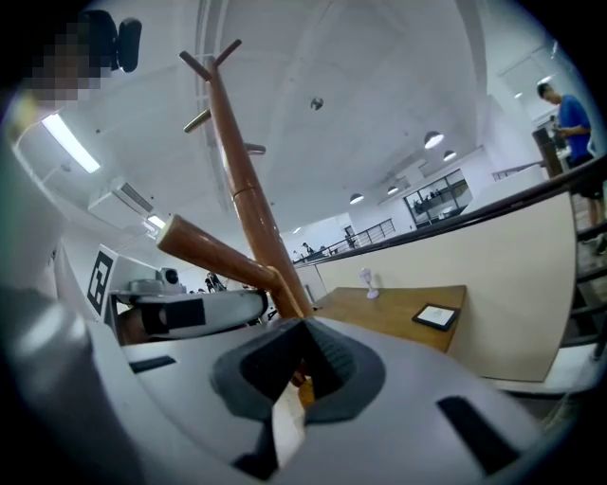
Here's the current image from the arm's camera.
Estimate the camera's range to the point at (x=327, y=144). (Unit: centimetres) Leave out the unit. 322
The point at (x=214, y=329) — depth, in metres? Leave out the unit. 0.08
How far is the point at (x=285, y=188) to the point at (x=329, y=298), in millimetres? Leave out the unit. 4297
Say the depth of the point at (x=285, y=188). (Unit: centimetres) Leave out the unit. 466
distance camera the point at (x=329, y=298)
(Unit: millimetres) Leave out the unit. 1154
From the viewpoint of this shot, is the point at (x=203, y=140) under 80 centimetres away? No.
